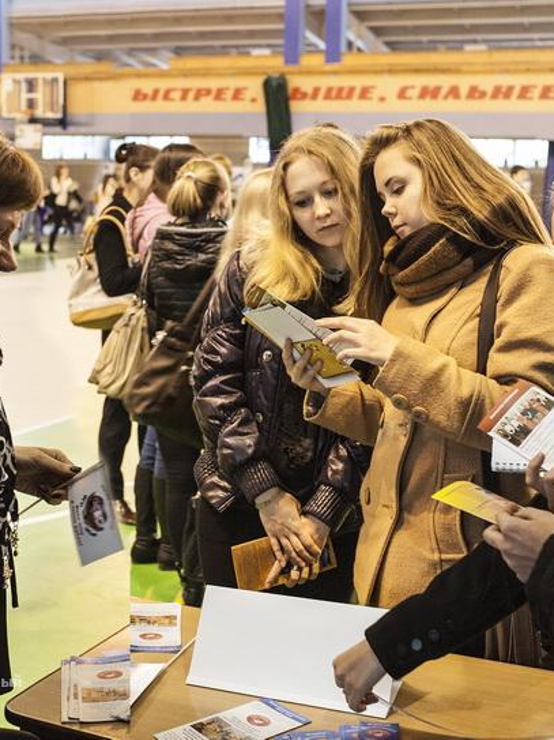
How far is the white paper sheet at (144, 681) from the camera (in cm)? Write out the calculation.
Edge pixels: (164, 663), (130, 701)
Real size ~ 9.0 cm
Size in pixels = sqrt((164 - 130)**2 + (701 - 663)**2) = 51 px
Focal length ~ 1000 px
Distance from the camera = focal length * real size / size in pixels = 1000 * 9.0 / 51 = 176.5 cm
